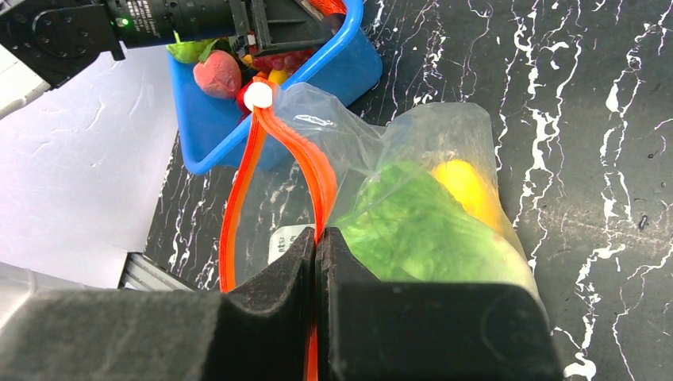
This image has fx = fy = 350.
Query: Find the depth of the spot at (167, 117).
Result: 30.2in
Query: depth from camera for the spot at (172, 282)
Result: 25.7in
Query: how far the spot at (615, 59) from the spot at (559, 136)
Result: 3.3in
Query: Where along the depth axis is the spot at (521, 79), counting from the camera?
Result: 14.2in
Query: In this picture, how far from the camera is the spot at (65, 24)?
Result: 10.7in
